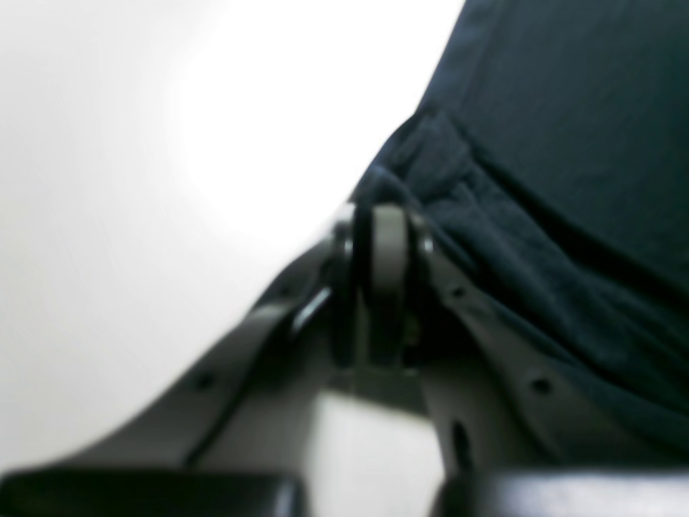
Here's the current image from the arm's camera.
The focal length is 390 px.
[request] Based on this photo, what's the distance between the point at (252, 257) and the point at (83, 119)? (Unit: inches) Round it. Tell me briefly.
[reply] My estimate is 3 in.
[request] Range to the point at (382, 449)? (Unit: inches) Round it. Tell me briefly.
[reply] The depth is 6 in.
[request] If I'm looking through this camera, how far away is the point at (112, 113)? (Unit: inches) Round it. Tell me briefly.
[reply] Its depth is about 5 in.
